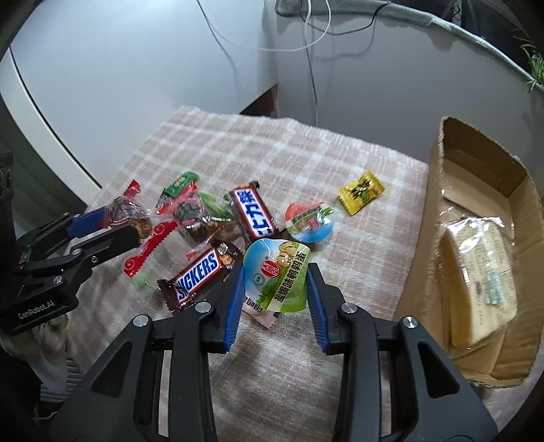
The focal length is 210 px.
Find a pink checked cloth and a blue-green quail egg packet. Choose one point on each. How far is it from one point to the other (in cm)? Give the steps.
Pink checked cloth: at (272, 149), depth ≈ 24.2 cm
Blue-green quail egg packet: at (280, 275), depth ≈ 10.8 cm
Gap across the image ≈ 11.0 cm
Depth gap = 24.2 - 10.8 = 13.4 cm
Straight-line distance = sqrt(gap across the image^2 + depth gap^2) = sqrt(11.0^2 + 13.4^2) = 17.3 cm
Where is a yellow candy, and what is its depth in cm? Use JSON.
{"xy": [360, 191], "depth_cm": 18.7}
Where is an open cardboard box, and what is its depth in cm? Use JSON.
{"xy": [438, 163], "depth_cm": 13.3}
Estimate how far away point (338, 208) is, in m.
0.190
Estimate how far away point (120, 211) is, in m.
0.133
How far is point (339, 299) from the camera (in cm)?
8.5
